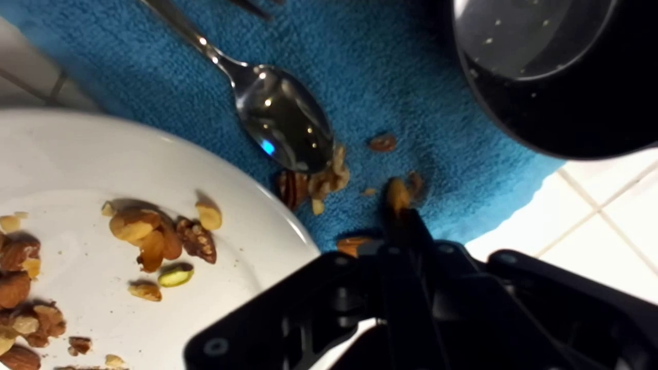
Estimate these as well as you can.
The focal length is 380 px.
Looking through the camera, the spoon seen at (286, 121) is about 0.148 m away.
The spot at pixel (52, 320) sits 0.182 m from the camera.
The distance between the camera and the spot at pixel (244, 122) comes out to 0.148 m.
